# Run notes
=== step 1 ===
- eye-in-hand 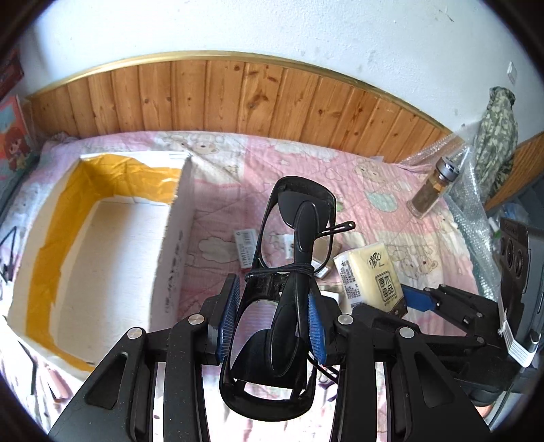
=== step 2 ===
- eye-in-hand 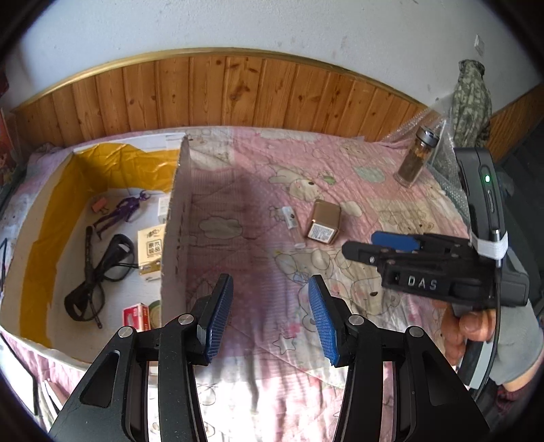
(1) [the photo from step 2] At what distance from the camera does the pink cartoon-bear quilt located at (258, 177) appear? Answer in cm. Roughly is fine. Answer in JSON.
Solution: {"value_cm": 41}
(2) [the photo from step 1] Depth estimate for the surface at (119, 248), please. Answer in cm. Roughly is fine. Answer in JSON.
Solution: {"value_cm": 28}
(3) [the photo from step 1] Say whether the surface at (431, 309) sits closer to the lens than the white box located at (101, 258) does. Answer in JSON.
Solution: {"value": true}
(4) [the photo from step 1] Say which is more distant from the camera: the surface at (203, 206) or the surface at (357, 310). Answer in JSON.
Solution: {"value": "surface at (203, 206)"}
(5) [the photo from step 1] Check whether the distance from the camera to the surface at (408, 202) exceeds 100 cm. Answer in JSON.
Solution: {"value": false}
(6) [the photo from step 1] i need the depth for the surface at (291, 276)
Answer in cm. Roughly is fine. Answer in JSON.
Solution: {"value_cm": 11}
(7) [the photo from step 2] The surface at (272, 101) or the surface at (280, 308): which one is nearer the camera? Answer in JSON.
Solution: {"value": "surface at (280, 308)"}
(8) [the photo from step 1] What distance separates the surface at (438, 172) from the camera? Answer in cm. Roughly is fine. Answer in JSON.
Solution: {"value_cm": 39}
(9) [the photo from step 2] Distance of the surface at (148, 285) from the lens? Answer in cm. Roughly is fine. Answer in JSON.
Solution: {"value_cm": 24}
